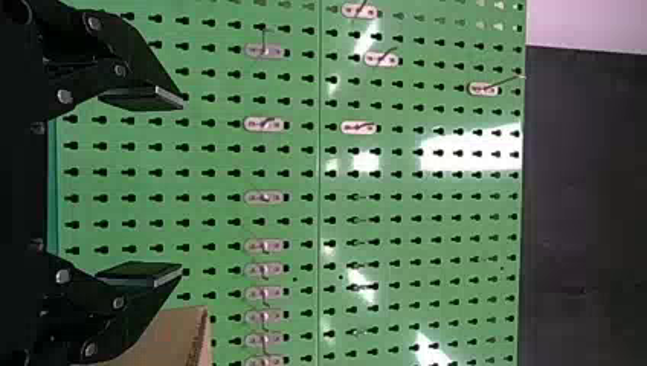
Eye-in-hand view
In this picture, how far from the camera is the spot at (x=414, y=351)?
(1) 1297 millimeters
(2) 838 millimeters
2

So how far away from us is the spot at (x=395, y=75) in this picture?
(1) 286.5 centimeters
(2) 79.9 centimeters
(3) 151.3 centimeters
2

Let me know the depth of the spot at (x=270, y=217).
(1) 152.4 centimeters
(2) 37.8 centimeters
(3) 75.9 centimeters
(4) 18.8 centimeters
3

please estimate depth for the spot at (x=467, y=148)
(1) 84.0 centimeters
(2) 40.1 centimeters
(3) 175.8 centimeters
1

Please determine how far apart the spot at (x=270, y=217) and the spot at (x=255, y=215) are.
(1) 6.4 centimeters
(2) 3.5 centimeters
2

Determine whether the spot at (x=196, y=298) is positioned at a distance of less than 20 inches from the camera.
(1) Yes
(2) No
2

